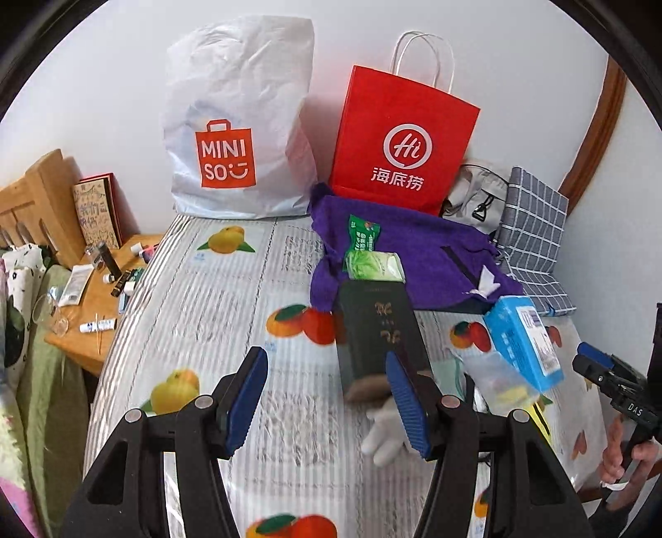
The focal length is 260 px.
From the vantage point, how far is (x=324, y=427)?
226 millimetres

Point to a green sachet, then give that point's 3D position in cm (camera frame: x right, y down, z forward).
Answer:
(364, 238), at (6.2, -8.1, 41.1)

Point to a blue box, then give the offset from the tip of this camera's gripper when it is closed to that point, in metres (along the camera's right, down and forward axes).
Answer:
(524,344), offset (0.270, 0.042, 0.134)

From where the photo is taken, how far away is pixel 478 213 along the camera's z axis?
45.3cm

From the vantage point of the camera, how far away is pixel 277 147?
28.7cm

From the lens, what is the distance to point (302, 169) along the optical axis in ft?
1.19

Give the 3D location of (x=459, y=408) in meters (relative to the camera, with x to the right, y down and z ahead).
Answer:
(0.044, 0.040, 0.069)

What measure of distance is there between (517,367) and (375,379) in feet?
0.78

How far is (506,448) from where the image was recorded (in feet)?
0.17

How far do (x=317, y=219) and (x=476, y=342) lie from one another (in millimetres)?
306

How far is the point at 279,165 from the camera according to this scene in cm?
31.2

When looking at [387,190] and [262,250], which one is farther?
[387,190]

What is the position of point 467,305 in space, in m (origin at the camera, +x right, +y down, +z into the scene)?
(0.210, 0.026, 0.338)

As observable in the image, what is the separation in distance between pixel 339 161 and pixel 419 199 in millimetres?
168

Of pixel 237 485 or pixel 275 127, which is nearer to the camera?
pixel 237 485

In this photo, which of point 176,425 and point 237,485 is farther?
point 237,485

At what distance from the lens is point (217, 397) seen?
0.254 ft

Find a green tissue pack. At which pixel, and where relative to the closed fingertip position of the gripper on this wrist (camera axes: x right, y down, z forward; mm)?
(375,267), offset (65, -61, 205)

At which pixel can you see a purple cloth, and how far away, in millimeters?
[418,253], 421 millimeters

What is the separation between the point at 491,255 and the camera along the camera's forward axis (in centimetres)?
42.9

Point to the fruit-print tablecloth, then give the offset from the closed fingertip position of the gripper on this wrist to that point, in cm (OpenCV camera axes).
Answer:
(215, 315), offset (-13.3, -0.2, 15.4)

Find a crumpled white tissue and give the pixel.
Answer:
(486, 286)

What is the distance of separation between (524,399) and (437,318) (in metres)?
0.17
